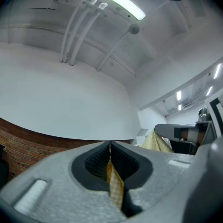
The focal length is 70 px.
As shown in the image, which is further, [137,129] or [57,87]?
[137,129]

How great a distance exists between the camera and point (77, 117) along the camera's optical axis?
2.729 feet

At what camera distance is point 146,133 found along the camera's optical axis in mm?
1919

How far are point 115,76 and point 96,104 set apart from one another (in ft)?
4.05

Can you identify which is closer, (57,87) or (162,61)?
(57,87)

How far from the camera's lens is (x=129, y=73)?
174.7 cm

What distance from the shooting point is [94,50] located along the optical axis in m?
1.12

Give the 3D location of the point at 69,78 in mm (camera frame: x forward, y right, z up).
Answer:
(961, -730, 585)

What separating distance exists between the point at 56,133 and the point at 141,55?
2.43m

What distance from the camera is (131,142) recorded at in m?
1.42

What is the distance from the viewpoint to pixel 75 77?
3.429 feet

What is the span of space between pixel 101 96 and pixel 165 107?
184.64 inches

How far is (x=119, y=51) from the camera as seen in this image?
1.28m

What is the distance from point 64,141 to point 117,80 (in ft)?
6.66

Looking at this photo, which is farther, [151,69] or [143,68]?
[143,68]

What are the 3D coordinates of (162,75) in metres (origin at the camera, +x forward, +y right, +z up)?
(1.191, 1.200, 0.835)

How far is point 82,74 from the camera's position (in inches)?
46.54

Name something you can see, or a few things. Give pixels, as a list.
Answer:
- yellow garment (114, 185)
